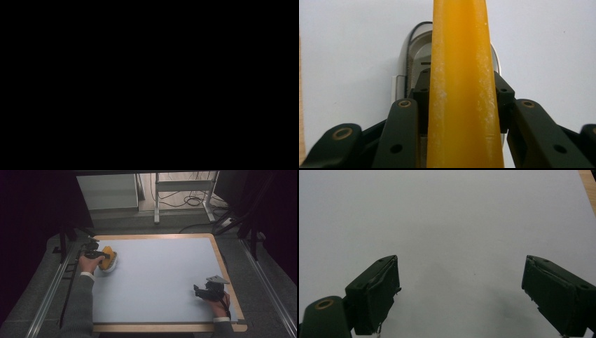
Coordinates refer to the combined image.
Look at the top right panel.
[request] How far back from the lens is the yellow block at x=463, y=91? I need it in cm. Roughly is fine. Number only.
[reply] 7
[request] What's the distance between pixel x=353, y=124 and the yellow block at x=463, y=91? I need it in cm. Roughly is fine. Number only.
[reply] 5
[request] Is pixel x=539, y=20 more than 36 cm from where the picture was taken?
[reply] No.
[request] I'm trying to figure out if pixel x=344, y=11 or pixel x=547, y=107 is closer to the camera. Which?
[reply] pixel x=344, y=11
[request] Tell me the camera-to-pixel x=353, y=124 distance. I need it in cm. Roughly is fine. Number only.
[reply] 6
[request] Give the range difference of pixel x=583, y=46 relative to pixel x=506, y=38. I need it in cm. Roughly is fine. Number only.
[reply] 4
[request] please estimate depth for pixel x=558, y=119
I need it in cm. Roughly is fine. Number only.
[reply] 20
